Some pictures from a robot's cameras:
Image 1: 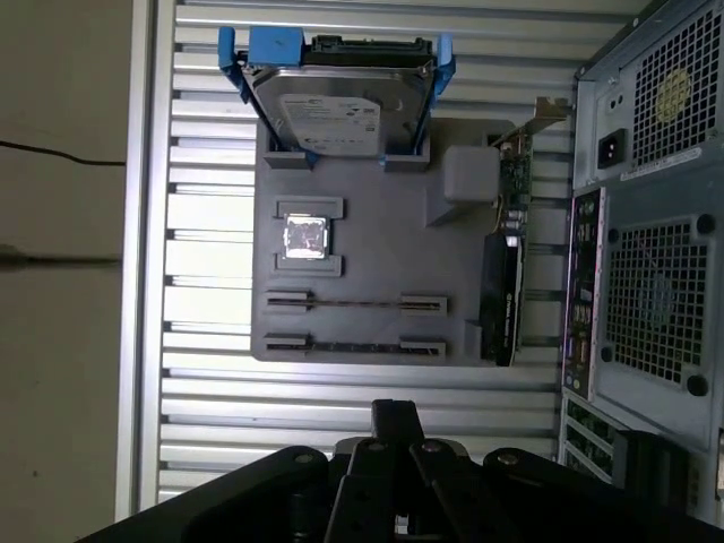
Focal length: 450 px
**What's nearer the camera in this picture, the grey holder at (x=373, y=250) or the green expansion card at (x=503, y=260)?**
green expansion card

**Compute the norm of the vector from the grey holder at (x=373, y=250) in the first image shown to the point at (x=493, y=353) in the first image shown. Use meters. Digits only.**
0.125

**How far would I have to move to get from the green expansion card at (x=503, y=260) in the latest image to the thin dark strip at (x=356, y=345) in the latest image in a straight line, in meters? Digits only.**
0.139

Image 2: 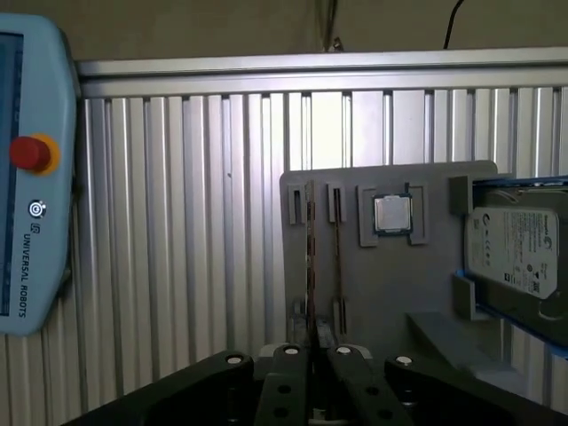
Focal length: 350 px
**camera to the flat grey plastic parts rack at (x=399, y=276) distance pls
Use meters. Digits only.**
0.334

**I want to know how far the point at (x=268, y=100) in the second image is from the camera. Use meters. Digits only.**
0.339

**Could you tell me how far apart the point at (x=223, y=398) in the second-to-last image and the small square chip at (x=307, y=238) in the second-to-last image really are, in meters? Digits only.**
0.155

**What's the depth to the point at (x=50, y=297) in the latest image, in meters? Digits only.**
0.325

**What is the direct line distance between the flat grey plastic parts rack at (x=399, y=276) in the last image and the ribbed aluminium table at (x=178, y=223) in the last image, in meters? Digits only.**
0.222

